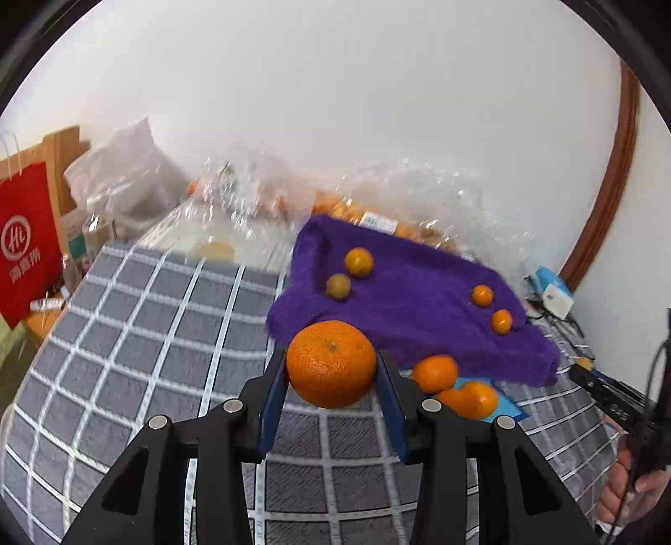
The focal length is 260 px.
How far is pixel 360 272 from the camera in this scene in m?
0.29

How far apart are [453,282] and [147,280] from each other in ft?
1.32

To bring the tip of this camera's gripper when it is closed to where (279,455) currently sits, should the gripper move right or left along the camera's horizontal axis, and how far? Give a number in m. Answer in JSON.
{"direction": "left", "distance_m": 0.032}

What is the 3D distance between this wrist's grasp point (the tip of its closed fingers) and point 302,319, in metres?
0.06

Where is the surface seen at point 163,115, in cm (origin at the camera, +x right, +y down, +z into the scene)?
(-35.8, -37.7, 36.5)

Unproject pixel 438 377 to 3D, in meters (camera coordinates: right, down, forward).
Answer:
(0.084, 0.068, 0.183)

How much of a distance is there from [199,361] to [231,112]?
45.8cm

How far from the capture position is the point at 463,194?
17.49 inches

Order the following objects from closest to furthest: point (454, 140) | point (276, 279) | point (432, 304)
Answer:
point (276, 279) < point (432, 304) < point (454, 140)

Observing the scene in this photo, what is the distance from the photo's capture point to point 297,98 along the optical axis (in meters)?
0.37

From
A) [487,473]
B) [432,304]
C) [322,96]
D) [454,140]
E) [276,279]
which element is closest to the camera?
[487,473]

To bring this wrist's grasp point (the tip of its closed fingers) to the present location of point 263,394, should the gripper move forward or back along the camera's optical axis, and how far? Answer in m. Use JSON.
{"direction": "back", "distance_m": 0.047}

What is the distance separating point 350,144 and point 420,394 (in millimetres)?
460

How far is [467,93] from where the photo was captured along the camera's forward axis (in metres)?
0.34

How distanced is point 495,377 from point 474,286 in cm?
18.1

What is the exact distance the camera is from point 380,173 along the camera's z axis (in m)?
0.41

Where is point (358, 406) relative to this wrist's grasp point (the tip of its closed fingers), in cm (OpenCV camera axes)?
(2.1, 5.2, 5.1)

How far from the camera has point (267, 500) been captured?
0.11m

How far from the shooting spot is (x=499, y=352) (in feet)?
0.70

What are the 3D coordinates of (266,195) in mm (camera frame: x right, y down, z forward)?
(-88, -131, 328)

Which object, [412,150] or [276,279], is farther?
[412,150]

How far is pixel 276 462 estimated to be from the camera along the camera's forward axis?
0.427 feet

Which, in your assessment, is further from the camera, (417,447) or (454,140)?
(454,140)

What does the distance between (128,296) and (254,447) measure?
0.683 ft

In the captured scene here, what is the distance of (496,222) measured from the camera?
41.7cm

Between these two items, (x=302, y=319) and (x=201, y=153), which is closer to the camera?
(x=302, y=319)

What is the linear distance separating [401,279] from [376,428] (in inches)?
8.17
